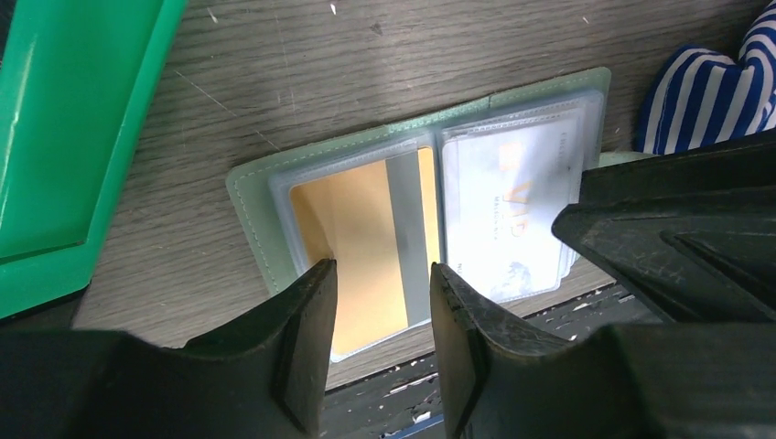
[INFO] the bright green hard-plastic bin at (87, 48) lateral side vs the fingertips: Left
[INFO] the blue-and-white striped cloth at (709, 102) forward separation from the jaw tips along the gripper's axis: 61 mm
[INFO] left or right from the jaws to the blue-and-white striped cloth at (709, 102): Right
